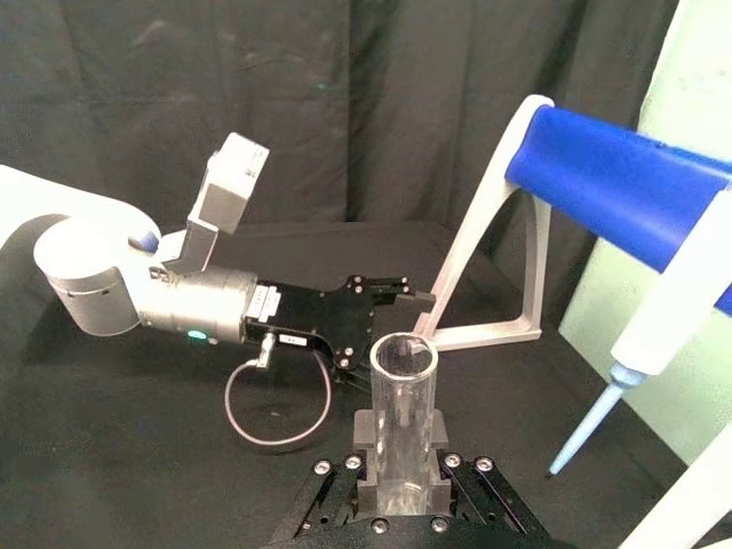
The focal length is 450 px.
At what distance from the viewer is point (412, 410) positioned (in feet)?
0.40

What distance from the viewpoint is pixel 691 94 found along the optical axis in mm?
680

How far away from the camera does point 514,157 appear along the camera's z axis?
0.41m

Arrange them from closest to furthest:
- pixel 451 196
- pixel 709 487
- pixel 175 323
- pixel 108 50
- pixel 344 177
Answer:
1. pixel 709 487
2. pixel 175 323
3. pixel 108 50
4. pixel 344 177
5. pixel 451 196

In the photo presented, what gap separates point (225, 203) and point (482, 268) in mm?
527

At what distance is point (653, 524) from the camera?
252 mm

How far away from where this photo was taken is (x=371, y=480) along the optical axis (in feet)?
0.43

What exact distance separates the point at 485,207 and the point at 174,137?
50.5cm

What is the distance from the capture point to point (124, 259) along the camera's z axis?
323 mm

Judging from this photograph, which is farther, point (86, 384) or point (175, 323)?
point (86, 384)

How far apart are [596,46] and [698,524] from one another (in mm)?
700

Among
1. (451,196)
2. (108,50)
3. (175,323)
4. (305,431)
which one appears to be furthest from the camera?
(451,196)

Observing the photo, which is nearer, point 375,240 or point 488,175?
point 488,175

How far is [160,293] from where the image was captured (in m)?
0.33

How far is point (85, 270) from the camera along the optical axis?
1.015 feet

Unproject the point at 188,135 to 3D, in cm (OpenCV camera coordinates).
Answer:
(-27.3, -21.6, 69.1)

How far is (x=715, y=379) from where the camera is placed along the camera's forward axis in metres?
0.68

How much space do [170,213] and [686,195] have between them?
714 mm

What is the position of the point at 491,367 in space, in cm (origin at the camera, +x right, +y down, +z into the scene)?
(14.1, 10.4, 50.4)

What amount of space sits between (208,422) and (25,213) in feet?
0.73

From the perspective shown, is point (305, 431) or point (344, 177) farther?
point (344, 177)

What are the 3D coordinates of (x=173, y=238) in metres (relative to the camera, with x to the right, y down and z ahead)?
(-0.135, -0.026, 0.316)

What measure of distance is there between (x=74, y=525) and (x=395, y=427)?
314mm
